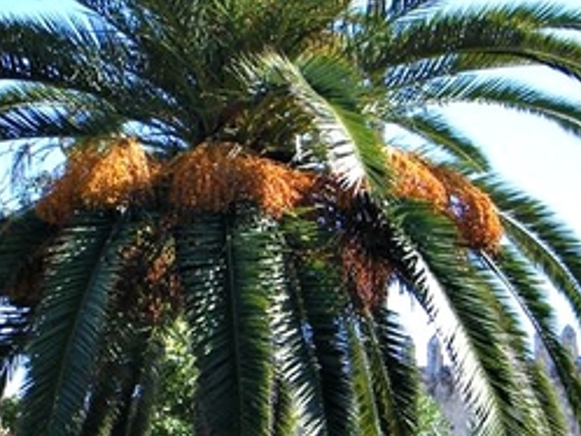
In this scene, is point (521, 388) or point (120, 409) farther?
point (120, 409)

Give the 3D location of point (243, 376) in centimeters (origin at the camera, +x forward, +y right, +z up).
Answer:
(692, -26, -89)

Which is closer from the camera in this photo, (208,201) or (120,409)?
(208,201)

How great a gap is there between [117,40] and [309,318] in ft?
8.33

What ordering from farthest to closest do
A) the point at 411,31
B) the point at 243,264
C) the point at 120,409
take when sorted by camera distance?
the point at 120,409, the point at 411,31, the point at 243,264

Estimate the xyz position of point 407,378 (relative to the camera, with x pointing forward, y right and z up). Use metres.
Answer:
(8.33, 0.78, -1.08)

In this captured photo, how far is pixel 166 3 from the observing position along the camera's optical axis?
824 cm

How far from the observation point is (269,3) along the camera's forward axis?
8.40 meters

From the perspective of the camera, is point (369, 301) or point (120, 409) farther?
point (120, 409)

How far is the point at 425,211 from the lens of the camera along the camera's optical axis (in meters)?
7.73

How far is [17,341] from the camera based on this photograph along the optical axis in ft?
27.9

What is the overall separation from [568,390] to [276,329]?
2.75 meters

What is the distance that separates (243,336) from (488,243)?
2254 mm

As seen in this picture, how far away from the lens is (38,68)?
8678 millimetres

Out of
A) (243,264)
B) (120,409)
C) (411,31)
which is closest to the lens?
(243,264)

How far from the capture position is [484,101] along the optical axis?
9.48m

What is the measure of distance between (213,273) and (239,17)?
1.95m

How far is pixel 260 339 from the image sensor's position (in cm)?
704

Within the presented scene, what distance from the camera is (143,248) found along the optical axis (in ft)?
28.1

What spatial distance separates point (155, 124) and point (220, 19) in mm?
993

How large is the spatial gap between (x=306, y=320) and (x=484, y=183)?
225 centimetres

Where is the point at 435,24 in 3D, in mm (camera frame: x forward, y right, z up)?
(8667, 996, 1341)

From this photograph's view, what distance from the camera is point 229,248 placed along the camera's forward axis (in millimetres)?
7468
